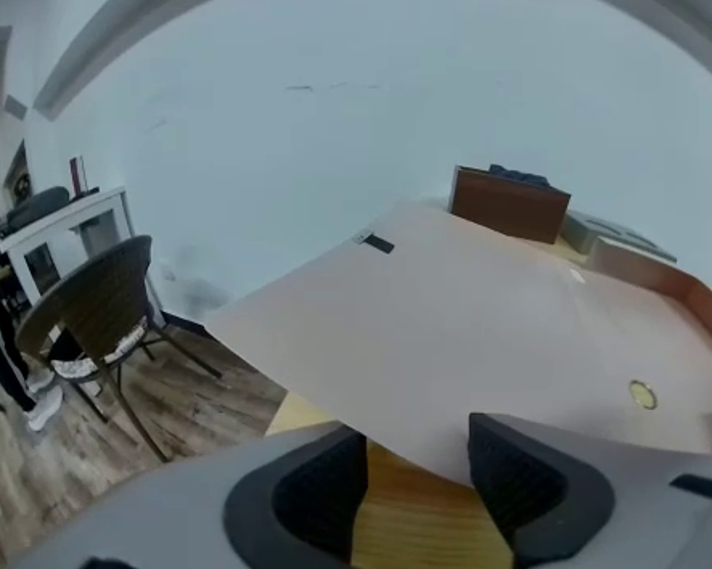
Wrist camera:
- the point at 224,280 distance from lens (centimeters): 97.4
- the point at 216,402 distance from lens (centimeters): 98.2
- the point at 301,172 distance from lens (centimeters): 64.1
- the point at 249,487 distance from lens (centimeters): 5.3
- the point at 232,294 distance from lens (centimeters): 100.1
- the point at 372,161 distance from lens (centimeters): 56.1
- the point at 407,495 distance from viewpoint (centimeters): 10.1
